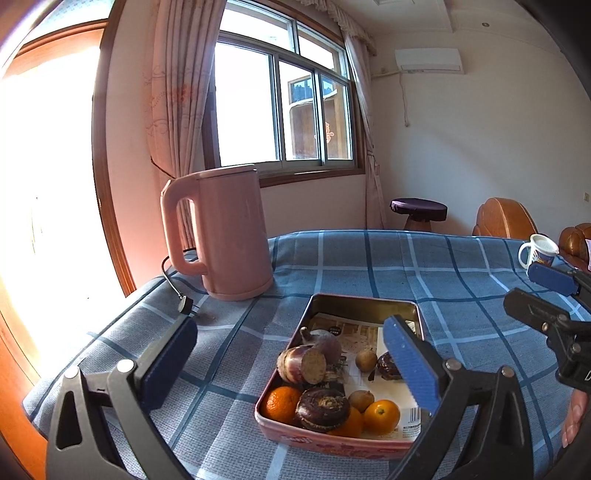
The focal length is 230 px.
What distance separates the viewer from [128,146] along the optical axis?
70.3cm

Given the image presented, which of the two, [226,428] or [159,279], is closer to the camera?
[226,428]

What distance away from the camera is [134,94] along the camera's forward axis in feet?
2.042

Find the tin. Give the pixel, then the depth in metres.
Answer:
[364,306], 0.298 metres

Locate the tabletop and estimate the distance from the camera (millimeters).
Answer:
[424, 258], 433 millimeters

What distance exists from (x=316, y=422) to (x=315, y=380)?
49 millimetres

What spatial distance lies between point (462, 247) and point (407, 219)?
1829 millimetres

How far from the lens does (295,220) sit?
1.610 m

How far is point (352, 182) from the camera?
2.142 meters

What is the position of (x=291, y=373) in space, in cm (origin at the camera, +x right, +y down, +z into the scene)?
(0.3, 10.6, 17.9)

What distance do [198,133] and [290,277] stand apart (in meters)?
0.802

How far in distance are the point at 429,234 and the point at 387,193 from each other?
7.568 feet

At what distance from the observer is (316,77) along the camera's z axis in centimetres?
152.8

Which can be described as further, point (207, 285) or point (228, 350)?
point (207, 285)

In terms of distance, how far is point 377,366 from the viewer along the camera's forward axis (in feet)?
0.709

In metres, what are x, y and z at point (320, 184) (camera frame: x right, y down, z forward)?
(0.253, -0.552, 1.750)

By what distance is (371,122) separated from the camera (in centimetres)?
202.1

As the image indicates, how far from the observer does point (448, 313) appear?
0.964 feet

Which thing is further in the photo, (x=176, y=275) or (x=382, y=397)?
(x=176, y=275)
